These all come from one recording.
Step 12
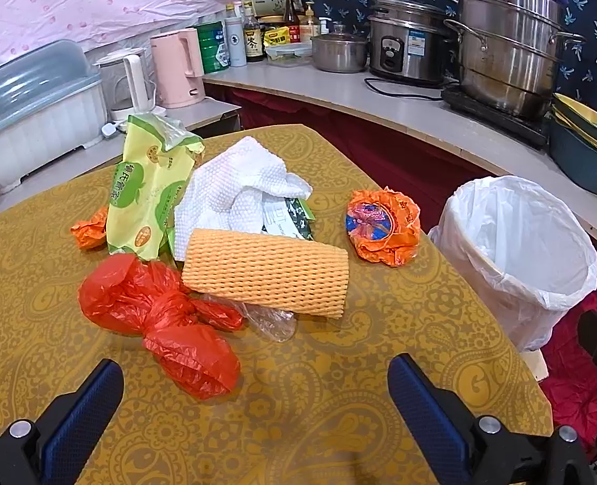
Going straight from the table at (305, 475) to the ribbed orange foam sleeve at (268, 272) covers 0.16m.
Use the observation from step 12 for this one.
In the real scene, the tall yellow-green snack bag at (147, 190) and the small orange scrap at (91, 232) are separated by 0.11m, point to point.
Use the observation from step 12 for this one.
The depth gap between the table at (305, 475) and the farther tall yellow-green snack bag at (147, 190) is 0.14m.
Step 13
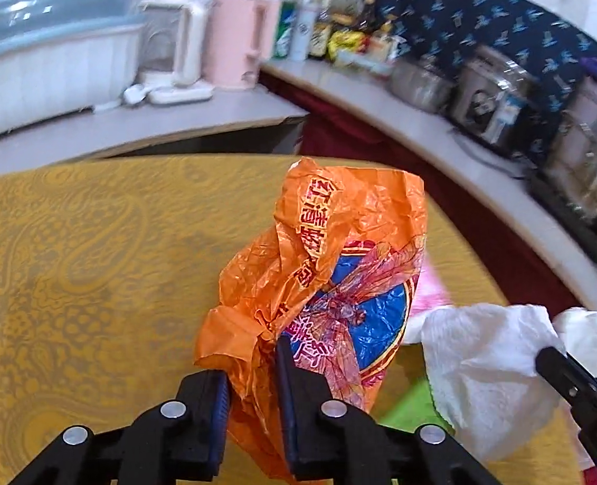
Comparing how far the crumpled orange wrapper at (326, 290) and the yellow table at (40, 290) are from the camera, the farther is the yellow table.
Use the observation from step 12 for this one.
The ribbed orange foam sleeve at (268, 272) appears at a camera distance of 0.26m.
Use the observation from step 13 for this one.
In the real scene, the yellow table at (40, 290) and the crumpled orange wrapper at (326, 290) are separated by 0.23m, point to point.
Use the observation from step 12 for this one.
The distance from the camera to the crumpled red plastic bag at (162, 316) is 0.24m.
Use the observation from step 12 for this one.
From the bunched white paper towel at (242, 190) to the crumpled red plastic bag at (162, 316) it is 0.14m.
